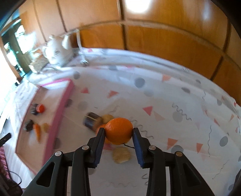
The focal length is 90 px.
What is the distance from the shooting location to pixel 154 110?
21.3 centimetres

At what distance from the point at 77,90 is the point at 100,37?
0.276 m

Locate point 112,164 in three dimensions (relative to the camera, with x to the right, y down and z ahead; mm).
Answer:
(-12, 116, 154)

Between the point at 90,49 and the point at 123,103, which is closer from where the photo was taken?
the point at 123,103

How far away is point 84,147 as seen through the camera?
0.244ft

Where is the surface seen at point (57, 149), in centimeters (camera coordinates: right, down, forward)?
(-14.7, 10.7, 17.1)

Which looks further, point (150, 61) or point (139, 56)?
point (139, 56)

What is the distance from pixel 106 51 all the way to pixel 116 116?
30.7cm

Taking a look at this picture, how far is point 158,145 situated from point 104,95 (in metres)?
0.185

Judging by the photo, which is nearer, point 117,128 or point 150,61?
point 117,128

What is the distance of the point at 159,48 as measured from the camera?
269 millimetres

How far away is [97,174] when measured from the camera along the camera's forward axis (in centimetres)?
14.3

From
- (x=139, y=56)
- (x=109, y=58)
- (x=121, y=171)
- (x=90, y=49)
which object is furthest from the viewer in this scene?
(x=90, y=49)

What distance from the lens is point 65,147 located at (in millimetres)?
176

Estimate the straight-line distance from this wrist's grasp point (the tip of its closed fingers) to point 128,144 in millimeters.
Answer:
66

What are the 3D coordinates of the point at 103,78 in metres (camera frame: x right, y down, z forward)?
(-0.049, -0.084, 0.284)

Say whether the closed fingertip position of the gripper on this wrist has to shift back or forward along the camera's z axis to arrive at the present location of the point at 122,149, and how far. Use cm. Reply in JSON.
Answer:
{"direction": "forward", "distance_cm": 2.1}

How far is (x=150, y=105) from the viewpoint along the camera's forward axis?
0.221 m

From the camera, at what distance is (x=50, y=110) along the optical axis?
0.234m

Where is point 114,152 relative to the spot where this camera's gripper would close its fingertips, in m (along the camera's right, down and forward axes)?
(-0.008, 0.047, 0.018)

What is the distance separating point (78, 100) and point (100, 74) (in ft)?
0.352

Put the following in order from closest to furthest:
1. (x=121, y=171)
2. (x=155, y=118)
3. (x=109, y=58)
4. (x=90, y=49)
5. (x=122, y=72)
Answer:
(x=121, y=171) → (x=155, y=118) → (x=122, y=72) → (x=109, y=58) → (x=90, y=49)

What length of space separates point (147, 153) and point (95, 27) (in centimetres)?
47.2

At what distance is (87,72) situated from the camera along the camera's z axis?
0.290 metres

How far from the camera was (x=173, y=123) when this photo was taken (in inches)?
7.41

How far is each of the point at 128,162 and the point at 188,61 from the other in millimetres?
369

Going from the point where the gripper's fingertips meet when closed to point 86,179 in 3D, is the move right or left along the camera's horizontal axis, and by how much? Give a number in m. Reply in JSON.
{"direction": "left", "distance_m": 0.023}
